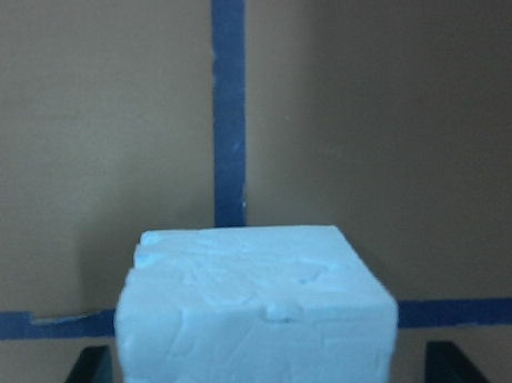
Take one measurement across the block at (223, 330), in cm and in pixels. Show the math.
Real span ≈ 5.9 cm
Endpoints: (116, 330), (395, 330)
Span in the image = 395 − 116 = 279 px
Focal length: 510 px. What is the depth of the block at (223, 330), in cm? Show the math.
Depth = focal length × real span / span in the image = 510 × 5.9 / 279 = 10.8 cm
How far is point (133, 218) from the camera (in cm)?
16.3
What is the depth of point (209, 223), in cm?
16.5
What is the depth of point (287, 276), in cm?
12.4
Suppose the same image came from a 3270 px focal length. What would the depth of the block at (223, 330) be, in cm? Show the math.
Depth = focal length × real span / span in the image = 3270 × 5.9 / 279 = 69.2 cm
